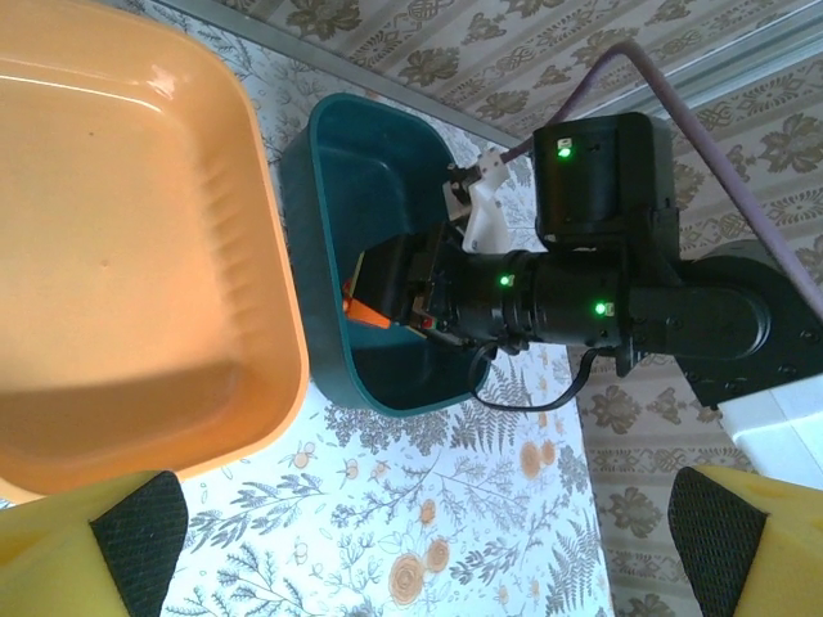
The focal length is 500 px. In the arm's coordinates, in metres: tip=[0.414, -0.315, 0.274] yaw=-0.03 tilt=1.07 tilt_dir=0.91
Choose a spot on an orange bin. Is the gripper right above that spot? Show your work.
Orange bin: at (129, 230)
Going straight down, the gripper lands at: (71, 488)
Gap right in the picture ≈ 0.002 m
Gap up in the picture ≈ 0.147 m
Picture right, in the arm's axes = (cos(yaw), sin(yaw)) = (cos(-0.03), sin(-0.03)) = (1.000, -0.030)
Picture up, in the arm's axes = (-sin(yaw), cos(yaw)) = (0.030, 1.000)
Move = gap right × picture right + gap up × picture up = 0.002 × (1.000, -0.030) + 0.147 × (0.030, 1.000) = (0.006, 0.147) m
Target = tip + move = (0.414, -0.315) + (0.006, 0.147) = (0.420, -0.168) m
Length of the move = √(0.006² + 0.147²) = 0.147 m
Lined up (within 0.02 m)? 0.147 ≥ 0.02, so no
